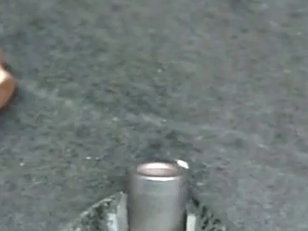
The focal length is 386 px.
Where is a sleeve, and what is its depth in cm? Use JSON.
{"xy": [157, 190], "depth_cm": 11.0}
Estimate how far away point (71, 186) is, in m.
0.134
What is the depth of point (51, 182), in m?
0.135
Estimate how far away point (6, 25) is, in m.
0.124
